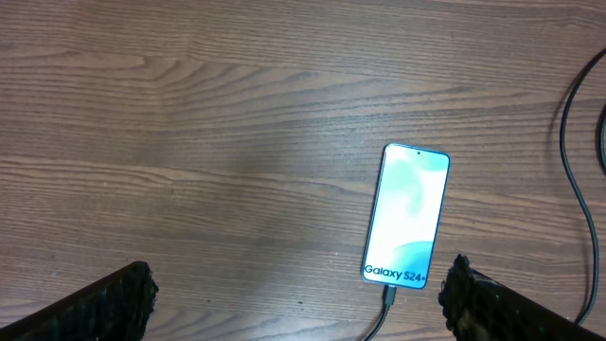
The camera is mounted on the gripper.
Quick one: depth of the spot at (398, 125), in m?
That's 0.35 meters.

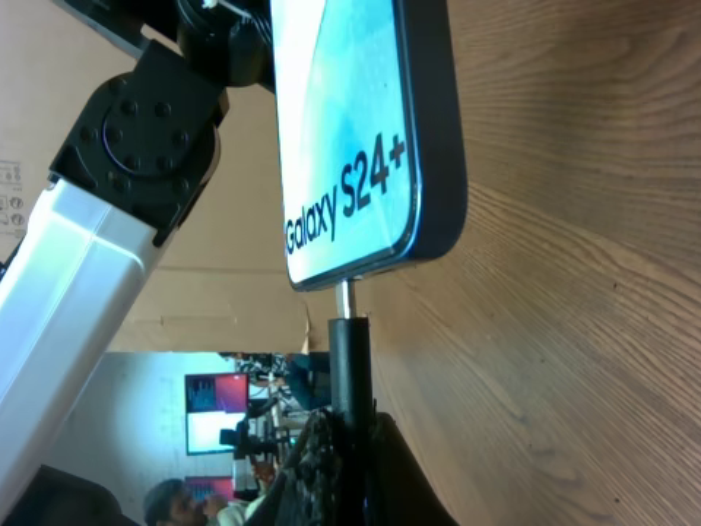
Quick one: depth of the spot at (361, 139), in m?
That's 0.07 meters.

